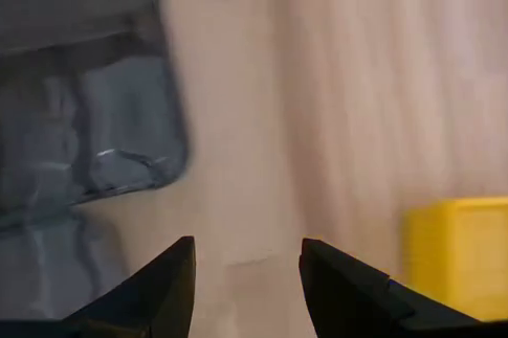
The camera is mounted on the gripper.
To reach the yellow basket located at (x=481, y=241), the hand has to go right.
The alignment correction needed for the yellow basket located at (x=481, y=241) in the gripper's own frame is 21.9cm to the right and 9.2cm down.
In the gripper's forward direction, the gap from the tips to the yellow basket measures 16.8cm.
